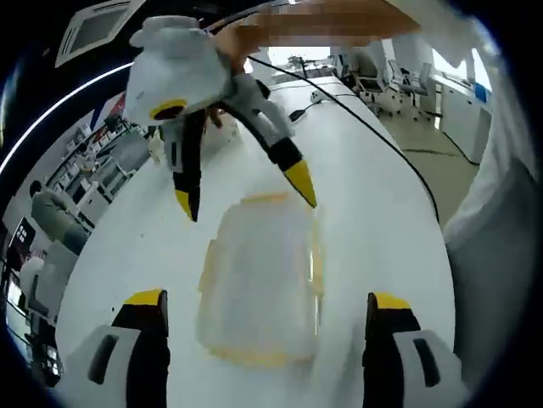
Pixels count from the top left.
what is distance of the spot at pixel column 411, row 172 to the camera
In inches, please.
10.6 in

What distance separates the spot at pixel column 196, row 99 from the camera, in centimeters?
9.2 cm

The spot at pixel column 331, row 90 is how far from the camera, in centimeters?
83.4 cm

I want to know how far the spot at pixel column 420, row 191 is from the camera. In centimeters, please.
23.5 cm

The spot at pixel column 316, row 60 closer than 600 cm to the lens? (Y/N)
Y

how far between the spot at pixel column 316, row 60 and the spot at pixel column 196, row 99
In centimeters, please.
434.2 cm

